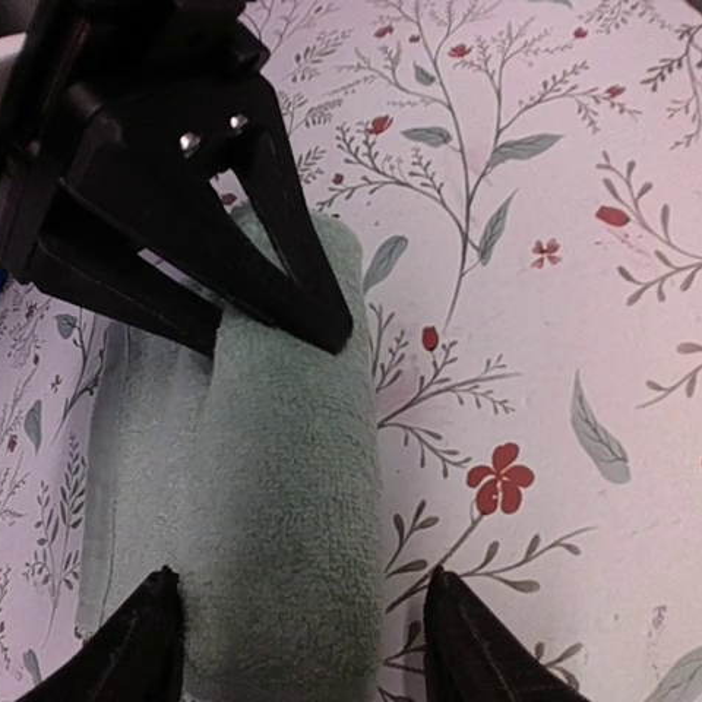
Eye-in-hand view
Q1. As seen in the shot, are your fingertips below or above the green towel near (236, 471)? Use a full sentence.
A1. The fingertips appear below the green towel near (236, 471) in the shot.

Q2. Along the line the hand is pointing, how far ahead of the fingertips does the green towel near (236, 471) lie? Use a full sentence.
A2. In the pointing direction, the distance still to close between the jaws and the green towel is 2.0 centimetres.

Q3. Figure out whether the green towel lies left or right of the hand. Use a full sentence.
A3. Relative to the end effector, the green towel falls on the left.

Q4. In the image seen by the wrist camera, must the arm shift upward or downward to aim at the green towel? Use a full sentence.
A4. In the gripper's camera frame, the direction toward the green towel is up.

